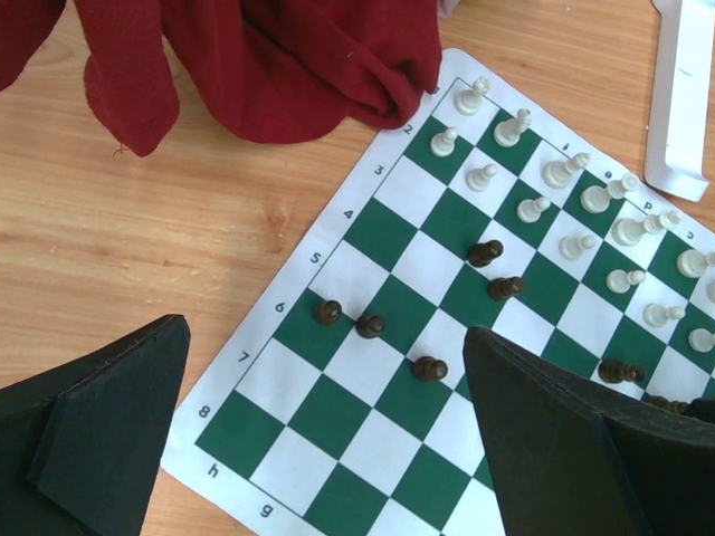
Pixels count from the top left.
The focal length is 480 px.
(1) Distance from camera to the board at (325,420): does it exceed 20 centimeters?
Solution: yep
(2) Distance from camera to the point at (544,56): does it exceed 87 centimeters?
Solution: nope
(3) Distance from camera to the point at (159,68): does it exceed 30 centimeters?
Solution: nope
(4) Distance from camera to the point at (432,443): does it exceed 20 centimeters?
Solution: yep
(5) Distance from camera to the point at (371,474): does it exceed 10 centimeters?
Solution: yep
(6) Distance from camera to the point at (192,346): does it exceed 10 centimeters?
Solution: yep
